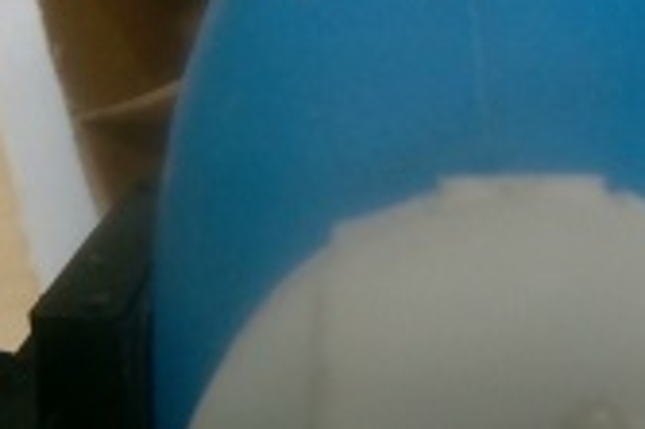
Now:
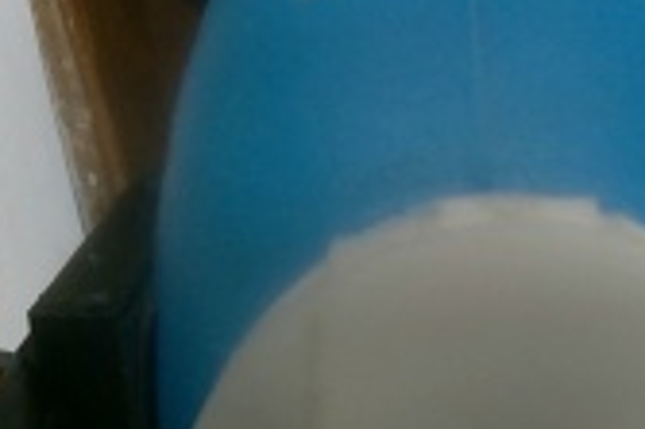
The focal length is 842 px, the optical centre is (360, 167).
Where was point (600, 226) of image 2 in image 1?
moved
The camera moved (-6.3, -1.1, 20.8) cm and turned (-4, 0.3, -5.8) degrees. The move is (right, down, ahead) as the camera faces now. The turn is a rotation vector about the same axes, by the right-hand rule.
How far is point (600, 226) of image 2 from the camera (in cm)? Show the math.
Match in image 1: it moved, so can't triangulate
Depth: about 7.1 cm
